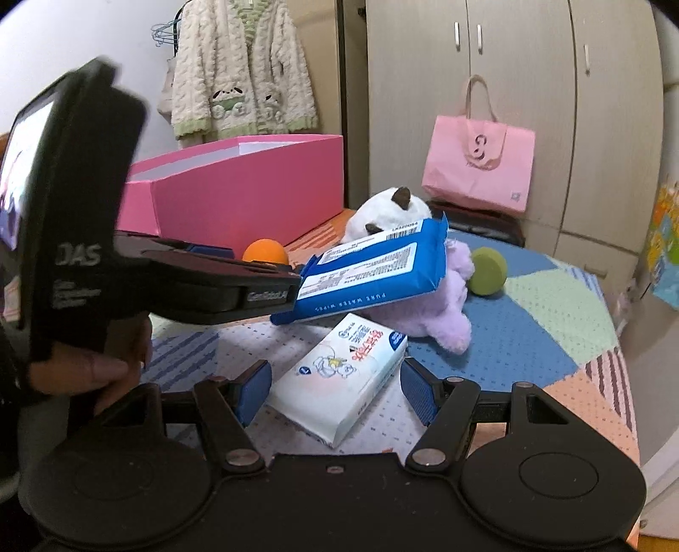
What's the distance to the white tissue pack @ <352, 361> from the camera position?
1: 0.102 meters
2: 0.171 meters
2
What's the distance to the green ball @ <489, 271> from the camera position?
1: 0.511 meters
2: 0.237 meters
2
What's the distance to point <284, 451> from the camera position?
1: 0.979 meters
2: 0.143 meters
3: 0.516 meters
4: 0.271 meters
2
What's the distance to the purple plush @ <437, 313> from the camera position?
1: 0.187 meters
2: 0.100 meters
1
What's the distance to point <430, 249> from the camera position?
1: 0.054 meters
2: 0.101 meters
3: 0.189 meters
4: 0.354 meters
3
